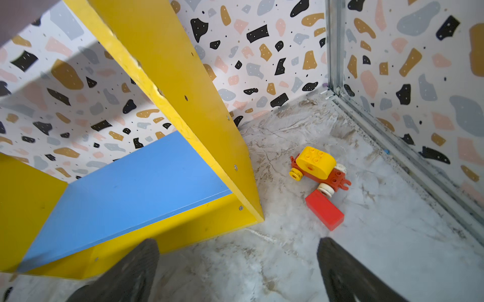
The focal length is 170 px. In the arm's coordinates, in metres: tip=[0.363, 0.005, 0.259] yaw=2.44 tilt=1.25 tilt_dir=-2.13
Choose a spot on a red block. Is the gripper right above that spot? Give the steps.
Red block: at (330, 215)
Where the gripper would land: (304, 293)
Gap right in the image ≈ 0.069 m
Gap up in the image ≈ 0.090 m
Image right, in the arm's axes = (cos(yaw), sin(yaw)) = (cos(2.44), sin(2.44)) = (-0.764, 0.645)
Image up, in the arm's axes = (-sin(yaw), cos(yaw)) = (-0.645, -0.764)
Move = gap right × image right + gap up × image up = 0.069 × (-0.764, 0.645) + 0.090 × (-0.645, -0.764) = (-0.111, -0.024) m
Goal = tip + move = (0.363, 0.005) + (-0.111, -0.024) = (0.252, -0.019) m
Distance to move = √((-0.111)² + (-0.024)²) = 0.114 m
Lined up (within 0.02 m)? 0.114 ≥ 0.02, so no
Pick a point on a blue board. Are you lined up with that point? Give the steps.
Blue board: at (162, 180)
Where the gripper would land: (304, 293)
Gap right in the image ≈ -0.201 m
Gap up in the image ≈ 0.151 m
Image right, in the arm's axes = (cos(yaw), sin(yaw)) = (cos(2.44), sin(2.44)) = (-0.764, 0.645)
Image up, in the arm's axes = (-sin(yaw), cos(yaw)) = (-0.645, -0.764)
Move = gap right × image right + gap up × image up = -0.201 × (-0.764, 0.645) + 0.151 × (-0.645, -0.764) = (0.056, -0.245) m
Goal = tip + move = (0.363, 0.005) + (0.056, -0.245) = (0.419, -0.240) m
Distance to move = √(0.056² + (-0.245)²) = 0.251 m
Lined up (within 0.02 m)? 0.251 ≥ 0.02, so no
